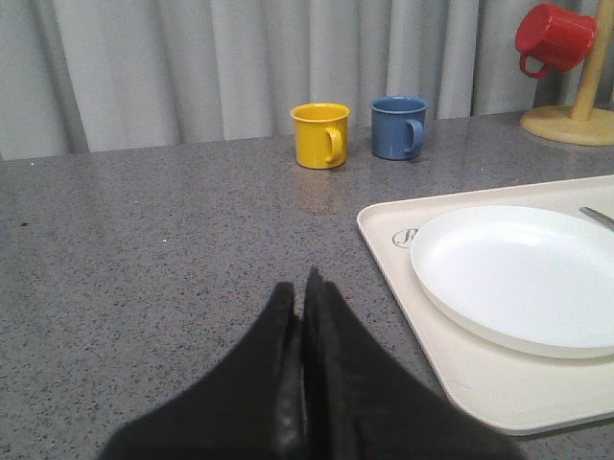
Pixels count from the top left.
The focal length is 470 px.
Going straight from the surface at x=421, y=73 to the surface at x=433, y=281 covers 0.446 meters.
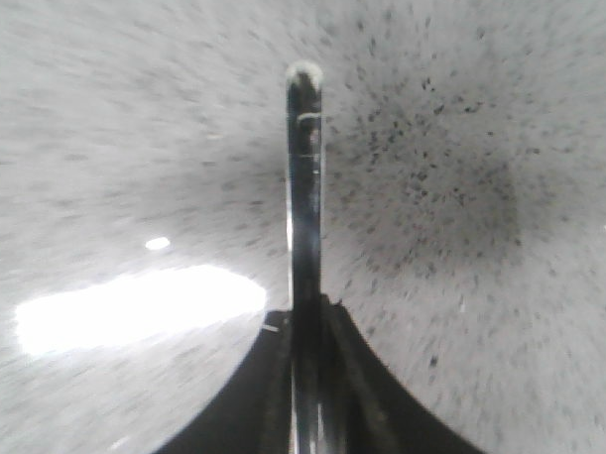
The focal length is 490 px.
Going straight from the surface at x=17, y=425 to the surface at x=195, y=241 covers 0.099 meters.
